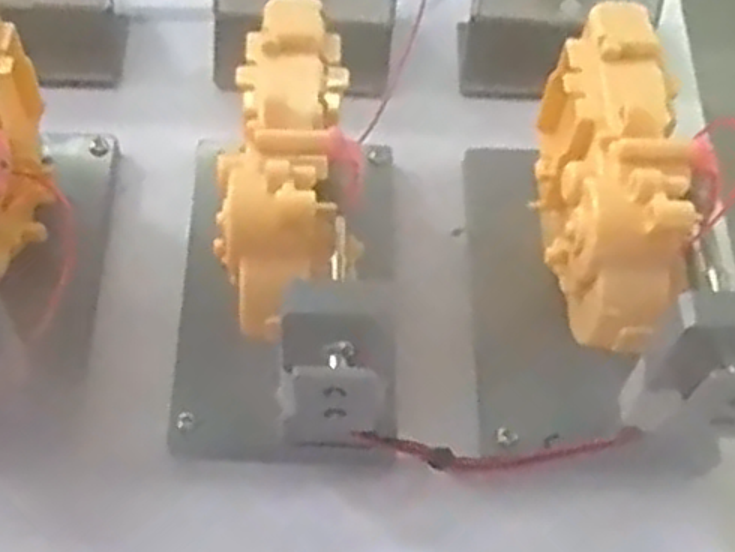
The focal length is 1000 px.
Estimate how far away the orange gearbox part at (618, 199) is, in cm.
28.1
